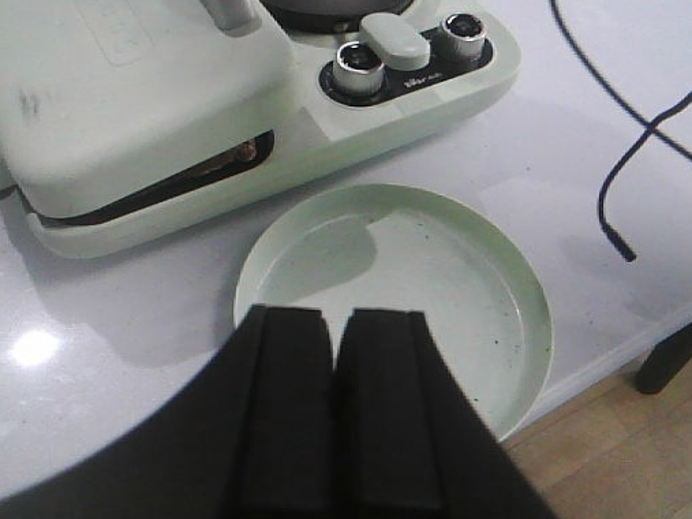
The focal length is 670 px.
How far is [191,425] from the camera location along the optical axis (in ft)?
0.263

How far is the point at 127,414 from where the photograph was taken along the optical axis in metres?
0.370

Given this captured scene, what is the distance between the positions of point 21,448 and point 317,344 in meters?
0.311

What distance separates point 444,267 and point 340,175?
10.0 centimetres

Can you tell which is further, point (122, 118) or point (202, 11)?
point (202, 11)

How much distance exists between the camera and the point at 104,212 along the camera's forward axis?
0.366m

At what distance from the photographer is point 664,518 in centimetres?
113.0

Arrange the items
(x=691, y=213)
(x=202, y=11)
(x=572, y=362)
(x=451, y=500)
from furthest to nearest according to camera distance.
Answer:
(x=691, y=213)
(x=572, y=362)
(x=202, y=11)
(x=451, y=500)

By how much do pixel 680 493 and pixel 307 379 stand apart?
1249 mm

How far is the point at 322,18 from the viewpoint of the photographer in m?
0.455

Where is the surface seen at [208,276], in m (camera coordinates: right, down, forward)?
(-0.086, 0.010, 0.419)

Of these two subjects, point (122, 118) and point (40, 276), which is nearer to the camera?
point (122, 118)

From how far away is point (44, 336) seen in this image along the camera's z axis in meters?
0.390

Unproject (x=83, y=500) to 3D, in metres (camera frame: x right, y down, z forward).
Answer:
(-0.025, 0.023, 0.067)

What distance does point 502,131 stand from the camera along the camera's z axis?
0.511 m

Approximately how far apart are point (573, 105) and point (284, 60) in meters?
0.278

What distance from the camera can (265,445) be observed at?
8.2 cm

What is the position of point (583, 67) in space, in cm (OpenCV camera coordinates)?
(20.1, -16.2, 55.9)

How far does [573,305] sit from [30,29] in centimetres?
36.8

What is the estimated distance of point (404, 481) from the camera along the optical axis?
0.248 ft

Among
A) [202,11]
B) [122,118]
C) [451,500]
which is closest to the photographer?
[451,500]

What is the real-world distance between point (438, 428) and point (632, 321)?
0.382m
